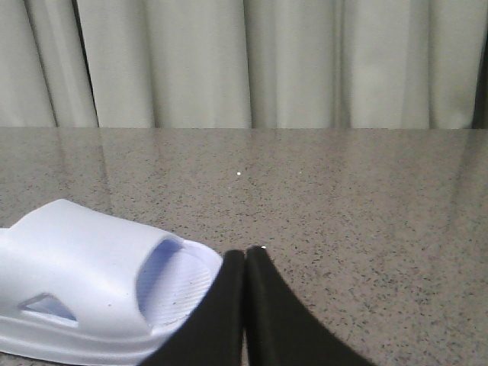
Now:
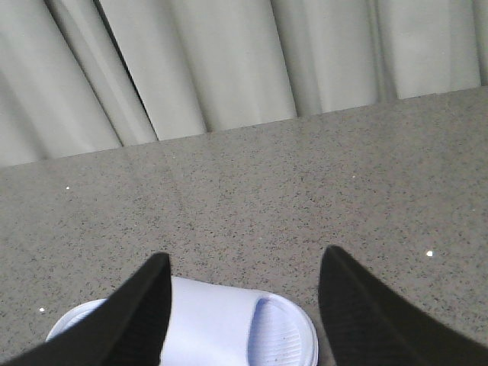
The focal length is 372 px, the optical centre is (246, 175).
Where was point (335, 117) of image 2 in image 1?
[289, 132]
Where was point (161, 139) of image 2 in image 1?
[102, 126]
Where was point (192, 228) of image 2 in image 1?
[110, 193]
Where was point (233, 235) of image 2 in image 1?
[157, 202]
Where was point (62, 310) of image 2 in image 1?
out of view
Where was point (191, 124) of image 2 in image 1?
[139, 115]
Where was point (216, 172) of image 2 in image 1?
[154, 155]
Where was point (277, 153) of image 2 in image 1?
[225, 149]
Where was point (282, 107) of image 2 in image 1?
[238, 116]
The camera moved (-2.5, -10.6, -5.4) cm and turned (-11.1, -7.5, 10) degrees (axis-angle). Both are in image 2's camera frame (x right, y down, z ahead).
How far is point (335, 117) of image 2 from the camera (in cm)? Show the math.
Match in image 1: (289, 132)
Lens distortion: small
Corrected for the turn = (289, 132) rotated by (11.1, 7.5, -10) degrees = (327, 43)
Disparity in y = 43 - 117 = -74 px
Pixels from centre = 43 - 175 = -132 px
Depth = (focal length * move down - pixels from centre * move ahead) / disparity = (372 * (-10.6) - (-132) * (-5.4)) / (-74) = (-3943.2 - 712.8) / (-74) = -4656 / (-74) = 62.9 cm
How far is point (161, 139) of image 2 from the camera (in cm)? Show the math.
Match in image 1: (102, 126)
Lens distortion: small
Corrected for the turn = (102, 126) rotated by (11.1, 7.5, -10) degrees = (139, 76)
Disparity in y = 76 - 139 = -63 px
Pixels from centre = 76 - 175 = -99 px
Depth = (focal length * move down - pixels from centre * move ahead) / disparity = (372 * (-10.6) - (-99) * (-5.4)) / (-63) = (-3943.2 - 534.6) / (-63) = -4477.8 / (-63) = 71.1 cm
